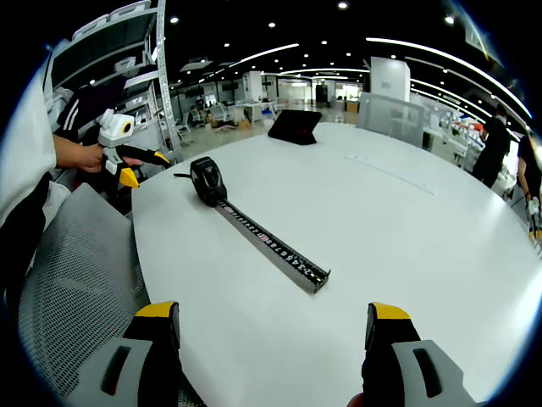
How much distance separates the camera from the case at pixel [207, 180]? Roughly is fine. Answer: The case at pixel [207, 180] sits about 31 cm away.
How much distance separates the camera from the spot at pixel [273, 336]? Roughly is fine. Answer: The spot at pixel [273, 336] sits about 15 cm away.
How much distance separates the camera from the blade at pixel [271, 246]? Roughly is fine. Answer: The blade at pixel [271, 246] sits about 23 cm away.
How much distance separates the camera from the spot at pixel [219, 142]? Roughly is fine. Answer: The spot at pixel [219, 142] sits about 317 cm away.
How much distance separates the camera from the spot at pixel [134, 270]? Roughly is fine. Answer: The spot at pixel [134, 270] sits about 23 cm away.
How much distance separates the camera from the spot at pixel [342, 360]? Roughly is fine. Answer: The spot at pixel [342, 360] sits about 12 cm away.
